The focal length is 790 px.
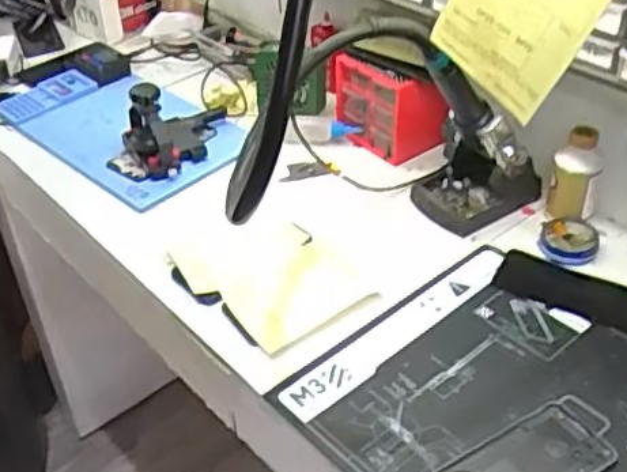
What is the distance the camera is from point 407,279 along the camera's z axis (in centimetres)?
89.1

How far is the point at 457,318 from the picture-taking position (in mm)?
844

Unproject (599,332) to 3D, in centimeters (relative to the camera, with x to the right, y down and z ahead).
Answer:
(28.5, 9.6, 81.2)

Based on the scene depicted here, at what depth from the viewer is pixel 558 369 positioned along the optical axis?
77.6 cm

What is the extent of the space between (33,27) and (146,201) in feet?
2.008

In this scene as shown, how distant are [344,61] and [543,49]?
538 millimetres

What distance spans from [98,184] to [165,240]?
0.140 m

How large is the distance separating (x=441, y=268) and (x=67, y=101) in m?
0.641

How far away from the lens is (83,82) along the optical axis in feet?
3.960

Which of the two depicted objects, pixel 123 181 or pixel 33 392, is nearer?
pixel 123 181

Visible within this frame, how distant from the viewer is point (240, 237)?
3.308 ft

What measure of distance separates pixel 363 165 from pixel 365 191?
0.079 meters

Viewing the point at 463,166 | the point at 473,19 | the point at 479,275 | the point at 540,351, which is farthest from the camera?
the point at 463,166

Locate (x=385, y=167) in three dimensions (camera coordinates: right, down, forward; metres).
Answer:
(0.096, -0.092, 1.070)

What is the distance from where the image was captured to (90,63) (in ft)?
4.223

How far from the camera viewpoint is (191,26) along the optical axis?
1.301 m

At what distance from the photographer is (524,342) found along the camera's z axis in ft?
2.659

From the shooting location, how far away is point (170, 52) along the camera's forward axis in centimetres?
126.2

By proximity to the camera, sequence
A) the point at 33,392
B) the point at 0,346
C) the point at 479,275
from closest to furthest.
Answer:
the point at 479,275, the point at 0,346, the point at 33,392

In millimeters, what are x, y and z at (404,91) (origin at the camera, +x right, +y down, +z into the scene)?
(113, -179, 989)

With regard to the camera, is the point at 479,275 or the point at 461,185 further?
the point at 461,185

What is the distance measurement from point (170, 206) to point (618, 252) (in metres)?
0.538

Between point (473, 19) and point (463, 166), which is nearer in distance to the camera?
point (473, 19)
